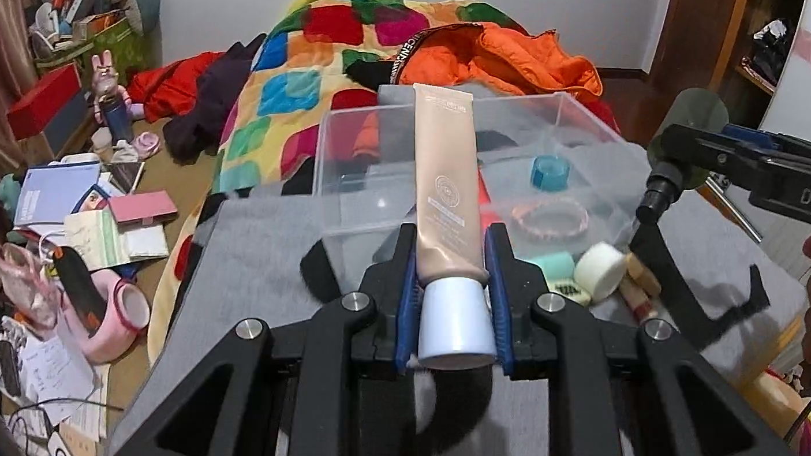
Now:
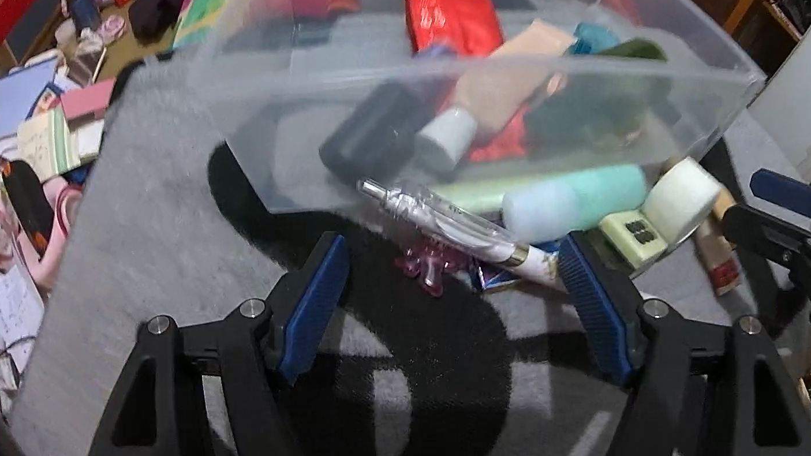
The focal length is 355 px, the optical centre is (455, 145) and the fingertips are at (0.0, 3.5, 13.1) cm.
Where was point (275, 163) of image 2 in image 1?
[345, 265]
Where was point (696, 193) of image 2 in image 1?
[604, 261]
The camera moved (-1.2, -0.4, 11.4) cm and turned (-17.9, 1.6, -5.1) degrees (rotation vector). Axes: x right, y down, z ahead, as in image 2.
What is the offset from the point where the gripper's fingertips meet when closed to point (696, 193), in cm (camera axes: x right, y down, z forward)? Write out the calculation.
In image 1: (604, 261)
Lens distortion: too large to triangulate
Depth ≈ 12.8 cm
Right of the camera ≈ 10.5 cm
Down from the camera ≈ 2.1 cm
Offset = (right, down, depth) − fingertips = (10.5, 2.1, 12.8) − (0.0, 3.5, 13.1) = (10.5, -1.4, -0.3) cm
Is that point where the fingertips would close? no
